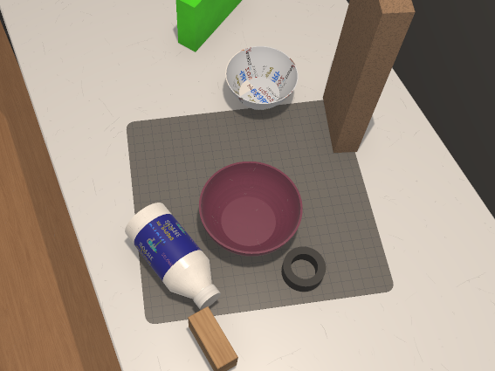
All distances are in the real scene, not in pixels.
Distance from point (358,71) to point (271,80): 20 cm
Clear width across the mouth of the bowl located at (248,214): 12 cm
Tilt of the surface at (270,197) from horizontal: 43 degrees
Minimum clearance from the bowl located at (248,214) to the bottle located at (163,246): 2 cm
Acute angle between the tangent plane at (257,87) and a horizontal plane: 0 degrees
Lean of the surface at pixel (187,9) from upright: 1 degree
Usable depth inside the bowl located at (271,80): 4 cm
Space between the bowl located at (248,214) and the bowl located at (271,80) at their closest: 9 cm
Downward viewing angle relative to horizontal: 61 degrees
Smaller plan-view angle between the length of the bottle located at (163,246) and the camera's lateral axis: 51 degrees
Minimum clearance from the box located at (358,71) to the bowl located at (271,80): 4 cm
